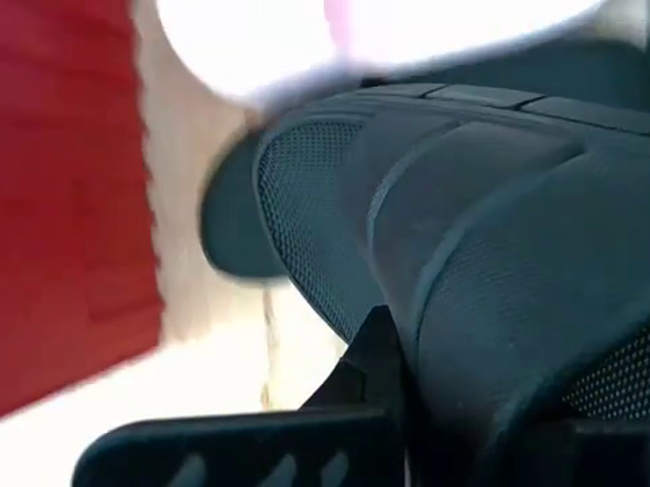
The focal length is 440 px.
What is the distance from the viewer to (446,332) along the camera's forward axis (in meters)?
0.072

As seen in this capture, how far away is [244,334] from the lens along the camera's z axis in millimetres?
319

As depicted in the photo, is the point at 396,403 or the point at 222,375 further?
the point at 222,375

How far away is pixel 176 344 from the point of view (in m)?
0.343

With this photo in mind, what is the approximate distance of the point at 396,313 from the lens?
0.086 metres

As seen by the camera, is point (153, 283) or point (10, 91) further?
point (153, 283)

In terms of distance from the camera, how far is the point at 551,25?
204mm

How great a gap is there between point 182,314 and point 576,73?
0.298 metres

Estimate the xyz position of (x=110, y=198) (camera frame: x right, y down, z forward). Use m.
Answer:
(-0.138, -0.029, 0.299)

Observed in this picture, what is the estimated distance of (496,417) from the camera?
0.055 meters

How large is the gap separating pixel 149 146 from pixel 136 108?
0.027m

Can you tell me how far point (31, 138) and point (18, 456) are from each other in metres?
0.318

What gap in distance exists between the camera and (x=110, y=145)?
0.984ft

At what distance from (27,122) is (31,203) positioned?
0.044 meters

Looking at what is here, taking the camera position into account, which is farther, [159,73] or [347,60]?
[159,73]

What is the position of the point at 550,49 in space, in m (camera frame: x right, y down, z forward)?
(0.112, -0.096, 0.207)

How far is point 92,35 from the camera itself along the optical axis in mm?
289

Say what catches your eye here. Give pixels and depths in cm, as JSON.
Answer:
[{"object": "pink slide", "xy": [339, 33], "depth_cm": 23.3}]
